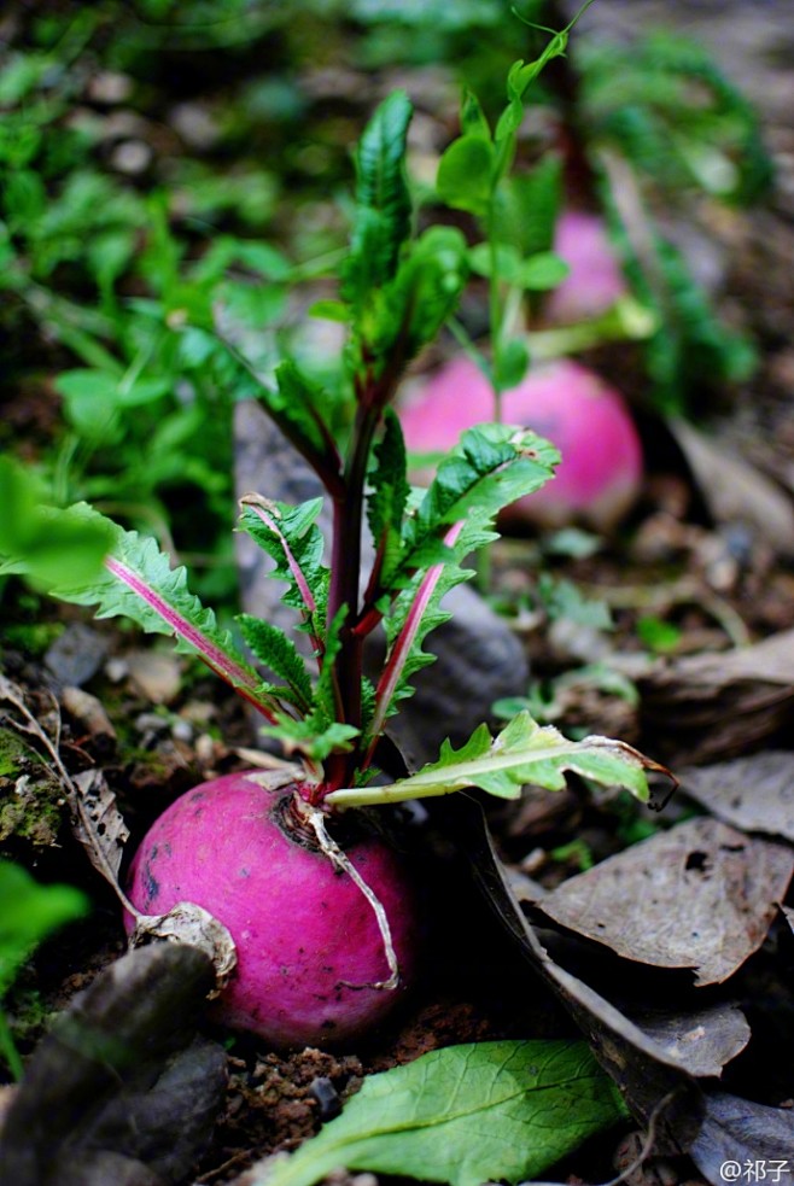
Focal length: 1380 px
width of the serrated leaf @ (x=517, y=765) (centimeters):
2
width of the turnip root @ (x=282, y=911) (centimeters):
8
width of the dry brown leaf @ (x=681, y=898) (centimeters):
5
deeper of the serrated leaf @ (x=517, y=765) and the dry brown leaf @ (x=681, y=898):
dry brown leaf
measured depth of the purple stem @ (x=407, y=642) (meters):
0.38
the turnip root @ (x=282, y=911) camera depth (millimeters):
362
